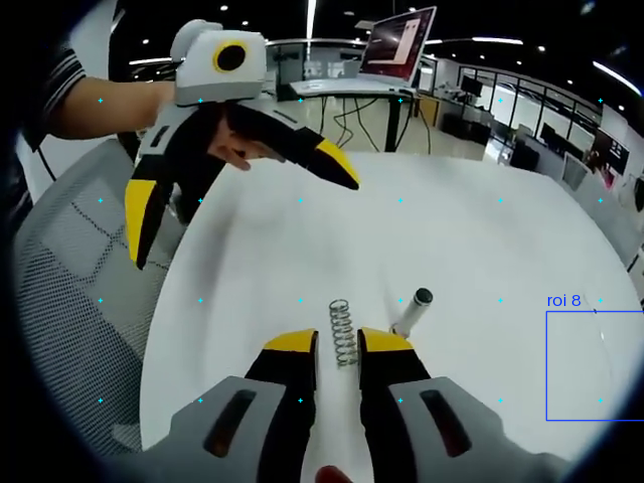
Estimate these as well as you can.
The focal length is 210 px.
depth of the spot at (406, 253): 21cm
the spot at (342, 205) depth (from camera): 28cm
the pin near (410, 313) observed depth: 12cm
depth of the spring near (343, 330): 15cm
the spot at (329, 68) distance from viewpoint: 384cm
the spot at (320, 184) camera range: 32cm
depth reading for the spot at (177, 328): 14cm
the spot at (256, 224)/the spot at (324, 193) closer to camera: The spot at (256, 224)
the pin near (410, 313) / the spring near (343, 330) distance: 6cm
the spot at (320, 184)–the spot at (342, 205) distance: 7cm
